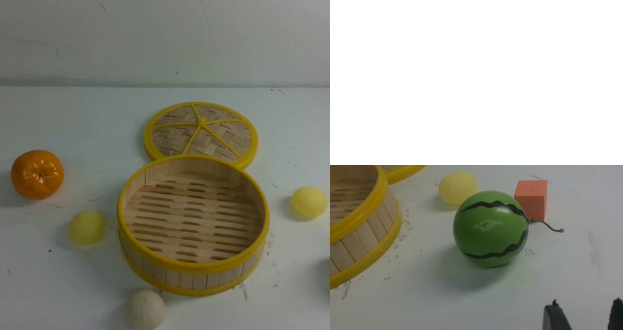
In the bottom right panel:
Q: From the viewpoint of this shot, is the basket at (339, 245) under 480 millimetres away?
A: Yes.
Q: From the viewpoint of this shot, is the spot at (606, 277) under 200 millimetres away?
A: No.
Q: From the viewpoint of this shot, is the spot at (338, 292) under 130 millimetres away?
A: No.
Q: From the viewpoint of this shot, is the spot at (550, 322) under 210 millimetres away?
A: Yes.
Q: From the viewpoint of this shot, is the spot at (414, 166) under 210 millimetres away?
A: No.
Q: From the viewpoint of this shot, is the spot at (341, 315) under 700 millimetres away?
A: Yes.
